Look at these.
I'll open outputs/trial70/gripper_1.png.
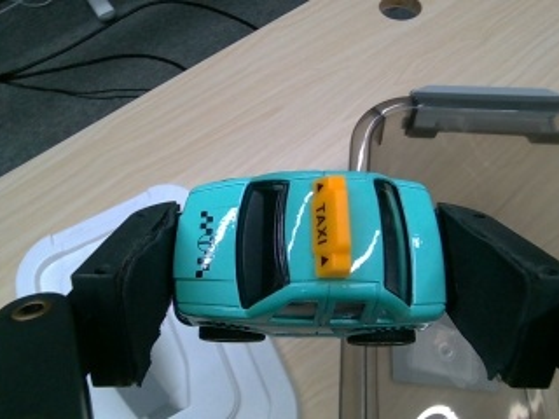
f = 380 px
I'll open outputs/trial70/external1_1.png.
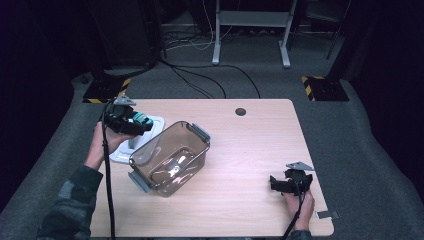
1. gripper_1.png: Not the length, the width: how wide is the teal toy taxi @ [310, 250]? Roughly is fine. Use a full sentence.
The estimated width of the teal toy taxi @ [310, 250] is 0.04 metres.
